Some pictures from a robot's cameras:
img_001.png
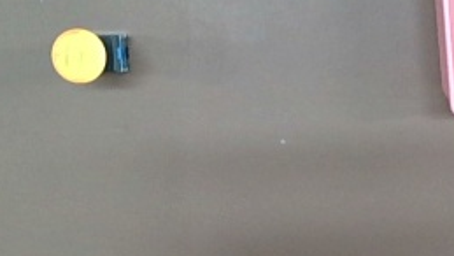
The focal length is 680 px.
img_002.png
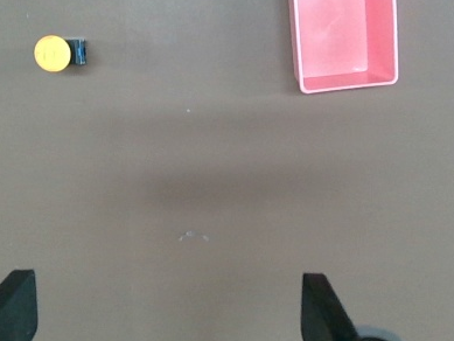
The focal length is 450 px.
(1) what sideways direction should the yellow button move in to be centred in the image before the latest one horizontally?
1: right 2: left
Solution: 1
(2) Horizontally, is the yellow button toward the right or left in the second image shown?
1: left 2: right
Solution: 1
